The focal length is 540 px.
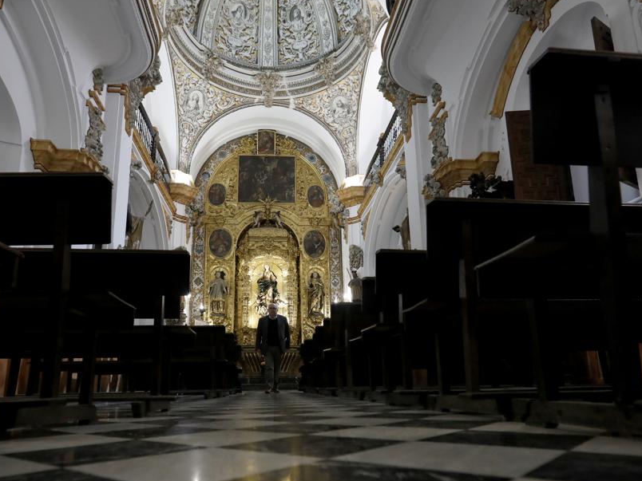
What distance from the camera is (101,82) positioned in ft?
22.1

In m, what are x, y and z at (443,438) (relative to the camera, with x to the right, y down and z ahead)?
(0.33, 0.54, 1.48)

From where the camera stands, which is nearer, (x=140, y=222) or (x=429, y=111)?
(x=429, y=111)

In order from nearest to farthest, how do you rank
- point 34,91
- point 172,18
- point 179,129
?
1. point 34,91
2. point 172,18
3. point 179,129

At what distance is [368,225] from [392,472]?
1217cm

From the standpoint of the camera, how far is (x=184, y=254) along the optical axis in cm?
306

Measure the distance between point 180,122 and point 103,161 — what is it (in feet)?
22.6

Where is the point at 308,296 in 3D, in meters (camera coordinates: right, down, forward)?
(-0.36, 1.57, 15.10)

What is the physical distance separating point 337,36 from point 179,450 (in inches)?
524

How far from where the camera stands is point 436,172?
7094 millimetres

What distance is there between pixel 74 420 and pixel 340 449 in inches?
55.7

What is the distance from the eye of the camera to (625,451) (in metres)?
1.16

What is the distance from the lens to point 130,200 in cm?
1126

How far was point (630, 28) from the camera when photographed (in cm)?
441

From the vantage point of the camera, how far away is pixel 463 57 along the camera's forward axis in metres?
7.06

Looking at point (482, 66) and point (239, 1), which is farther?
point (239, 1)

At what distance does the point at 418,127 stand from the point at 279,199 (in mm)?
8137

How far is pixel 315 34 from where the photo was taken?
13632 millimetres

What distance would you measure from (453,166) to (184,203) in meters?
8.89

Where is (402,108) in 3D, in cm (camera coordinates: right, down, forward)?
(125, -204, 826)

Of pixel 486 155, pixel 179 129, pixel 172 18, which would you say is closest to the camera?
pixel 486 155

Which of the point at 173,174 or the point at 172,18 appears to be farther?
the point at 173,174

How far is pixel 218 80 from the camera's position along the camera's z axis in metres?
13.5
